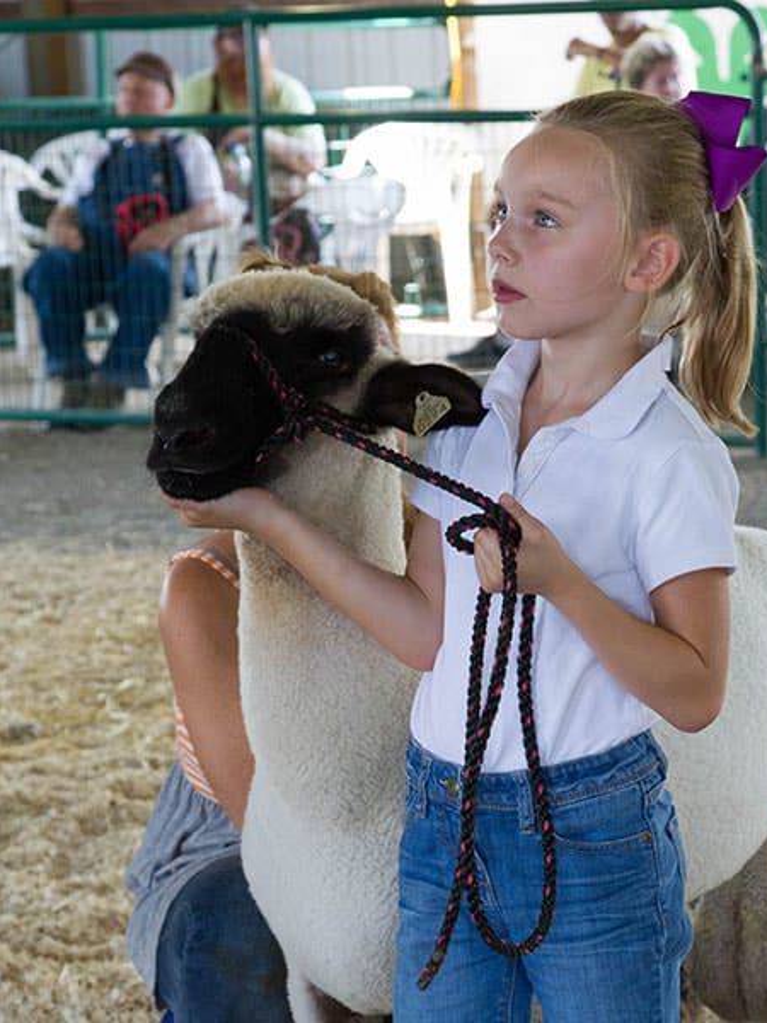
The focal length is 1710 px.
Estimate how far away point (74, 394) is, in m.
8.234
